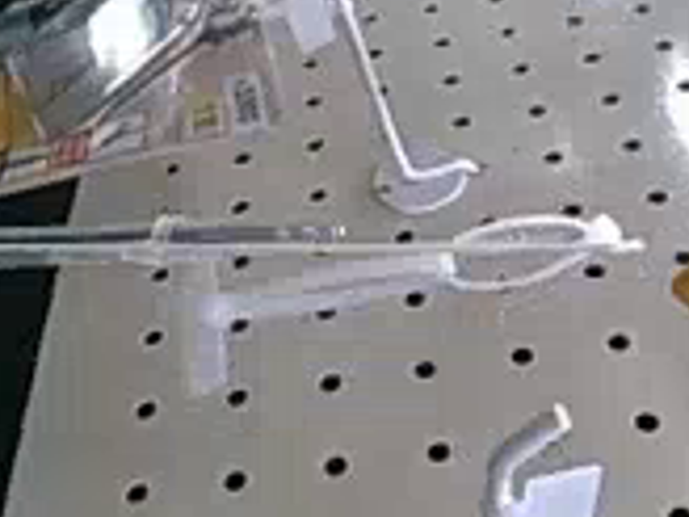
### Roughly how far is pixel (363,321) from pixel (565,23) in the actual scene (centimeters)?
~18.6 centimeters

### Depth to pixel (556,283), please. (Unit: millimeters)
298 millimeters or so.

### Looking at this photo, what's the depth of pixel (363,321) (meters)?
Roughly 0.299 meters from the viewpoint.

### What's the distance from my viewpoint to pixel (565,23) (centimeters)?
About 40.3 centimeters from the camera.

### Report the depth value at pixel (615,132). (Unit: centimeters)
Estimated at 34.7 centimeters.

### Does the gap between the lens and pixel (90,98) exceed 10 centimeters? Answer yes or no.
Yes.

